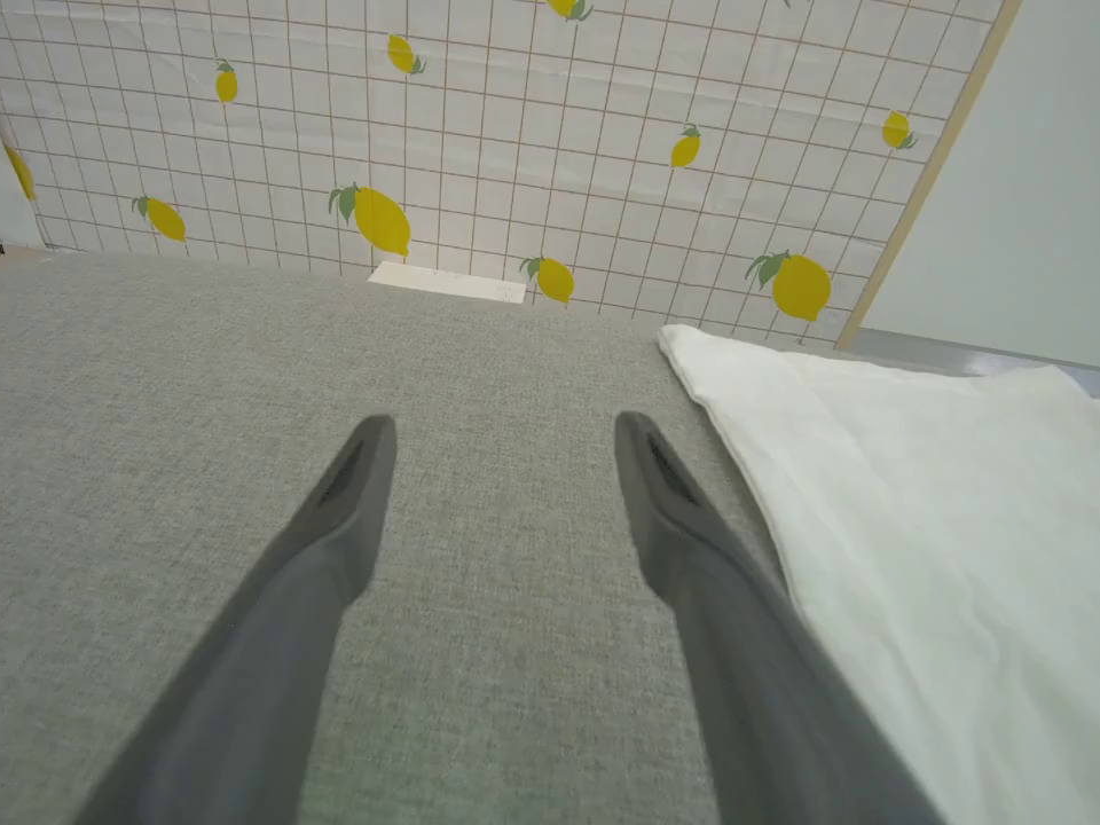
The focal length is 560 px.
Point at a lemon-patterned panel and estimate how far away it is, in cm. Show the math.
Position in the image: (485, 139)
Opposite edges: (34, 174), (934, 174)
Span in the image = 934 − 34 = 900 px
Actual span ≈ 126.1 cm
Distance = focal length × actual span / span in the image = 560 × 126.1 / 900 = 78.5 cm
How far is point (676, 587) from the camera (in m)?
0.08
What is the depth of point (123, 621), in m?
0.14
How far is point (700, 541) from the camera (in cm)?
8.3
